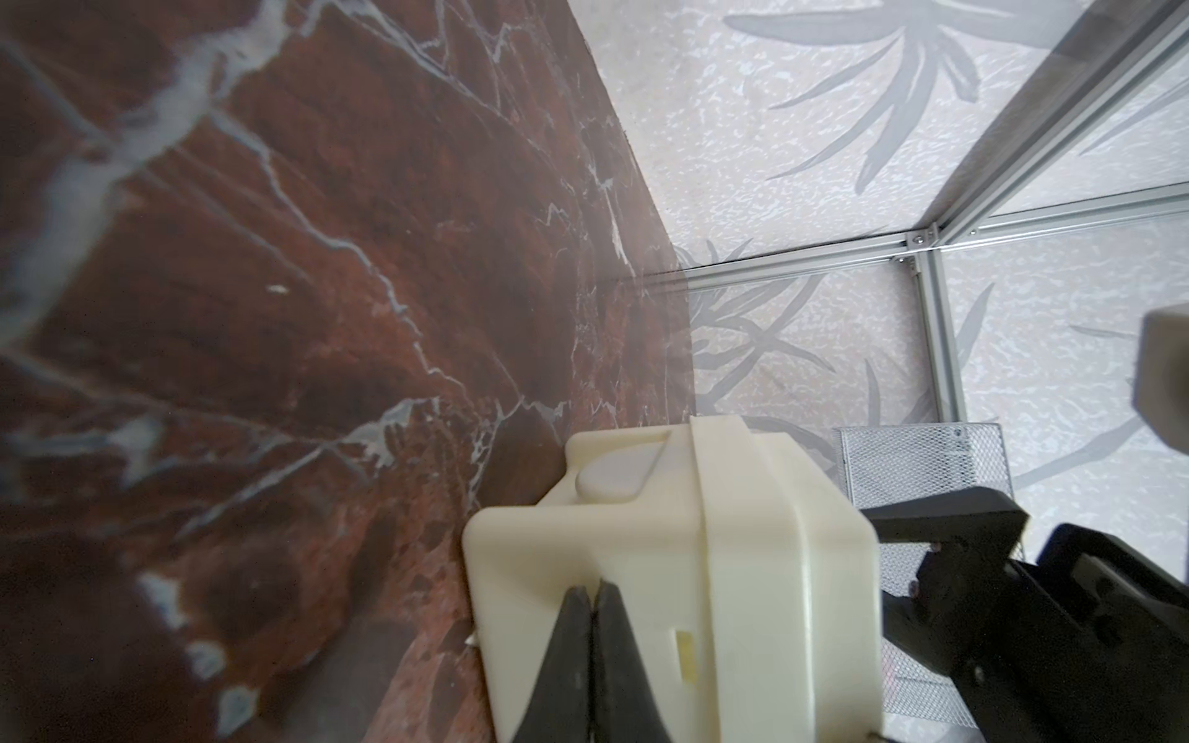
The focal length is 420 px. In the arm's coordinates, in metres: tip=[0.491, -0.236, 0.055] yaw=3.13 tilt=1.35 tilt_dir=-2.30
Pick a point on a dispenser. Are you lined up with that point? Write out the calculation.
Dispenser: pixel (670, 564)
Spot straight below the gripper: (591, 605)
Offset right in the picture ≈ 0.002 m
Offset up in the picture ≈ 0.008 m
Picture right, in the arm's axes = (cos(yaw), sin(yaw)) = (cos(3.13), sin(3.13)) = (-1.000, 0.012)
Picture up, in the arm's axes = (-sin(yaw), cos(yaw)) = (-0.012, -1.000)
Move = offset right × picture right + offset up × picture up = 0.002 × (-1.000, 0.012) + 0.008 × (-0.012, -1.000) = (-0.002, -0.008) m
Goal = tip + move = (0.491, -0.236) + (-0.002, -0.008) = (0.489, -0.244) m
Length of the move = √((-0.002)² + (-0.008)²) = 0.008 m
Lined up (within 0.02 m)? 0.008 < 0.02, so yes
